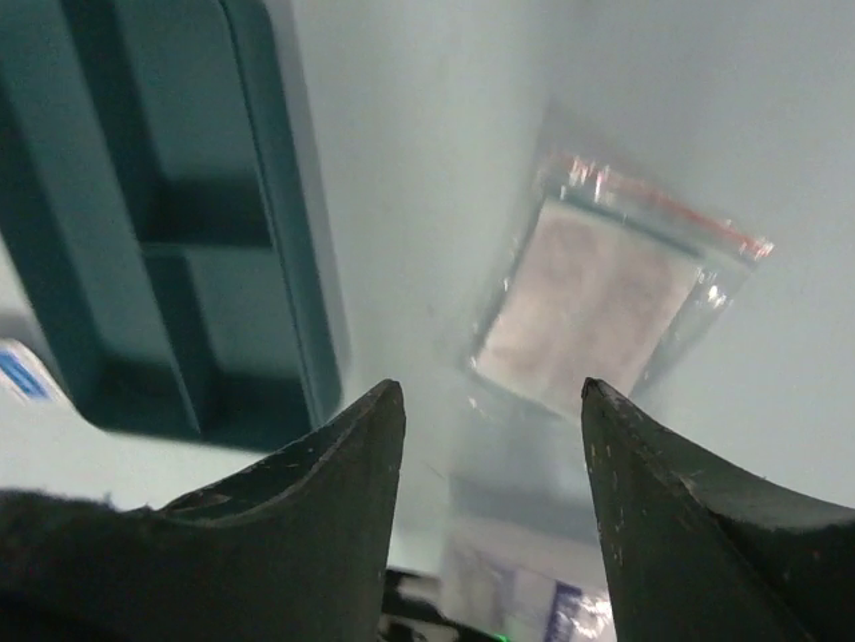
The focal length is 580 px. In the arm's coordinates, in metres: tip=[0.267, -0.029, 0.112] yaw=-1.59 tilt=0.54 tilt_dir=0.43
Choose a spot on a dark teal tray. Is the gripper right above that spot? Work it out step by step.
Dark teal tray: at (112, 96)
Where the gripper would land: (552, 273)
Offset right in the picture ≈ -0.188 m
Offset up in the picture ≈ 0.067 m
Picture right, in the arm's axes = (cos(yaw), sin(yaw)) = (cos(-1.59), sin(-1.59)) = (-0.019, -1.000)
Picture up, in the arm's axes = (-sin(yaw), cos(yaw)) = (1.000, -0.019)
Move = offset right × picture right + offset up × picture up = -0.188 × (-0.019, -1.000) + 0.067 × (1.000, -0.019) = (0.071, 0.187) m
New position = tip + move = (0.267, -0.029) + (0.071, 0.187) = (0.338, 0.158) m
Distance to move = √(0.071² + 0.187²) = 0.200 m
Lined up (within 0.02 m)? 0.200 ≥ 0.02, so no
